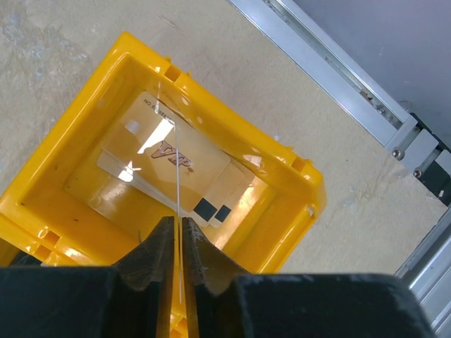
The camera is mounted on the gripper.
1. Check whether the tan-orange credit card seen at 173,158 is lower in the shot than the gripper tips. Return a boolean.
False.
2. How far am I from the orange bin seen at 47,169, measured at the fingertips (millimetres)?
About 79 millimetres.
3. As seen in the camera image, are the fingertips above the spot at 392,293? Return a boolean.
True.
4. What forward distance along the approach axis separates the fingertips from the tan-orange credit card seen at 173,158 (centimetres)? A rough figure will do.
About 9 centimetres.
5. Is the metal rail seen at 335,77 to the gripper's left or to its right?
Right.
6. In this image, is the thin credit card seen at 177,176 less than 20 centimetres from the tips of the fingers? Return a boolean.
True
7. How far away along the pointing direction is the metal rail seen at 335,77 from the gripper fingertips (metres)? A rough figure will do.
About 0.16 metres.
